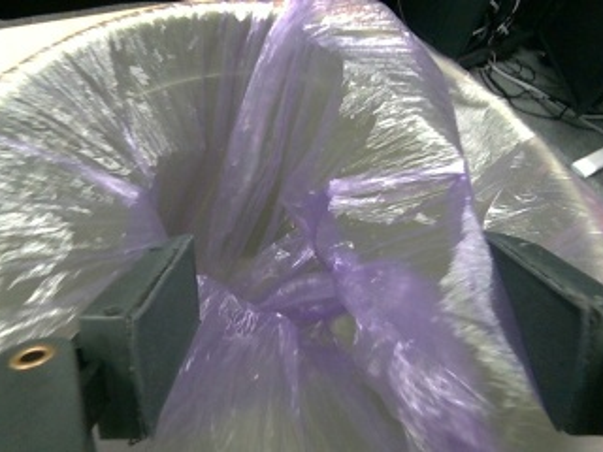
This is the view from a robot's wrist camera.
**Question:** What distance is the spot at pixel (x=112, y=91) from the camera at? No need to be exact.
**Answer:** I'd estimate 6 inches.

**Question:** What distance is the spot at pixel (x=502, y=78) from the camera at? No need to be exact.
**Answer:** I'd estimate 69 inches.

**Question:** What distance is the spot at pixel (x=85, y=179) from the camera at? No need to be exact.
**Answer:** I'd estimate 5 inches.

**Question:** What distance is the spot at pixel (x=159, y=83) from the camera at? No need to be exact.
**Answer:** I'd estimate 7 inches.

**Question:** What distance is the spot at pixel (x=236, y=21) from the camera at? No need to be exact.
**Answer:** I'd estimate 7 inches.

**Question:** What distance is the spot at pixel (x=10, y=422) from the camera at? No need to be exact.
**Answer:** I'd estimate 2 inches.

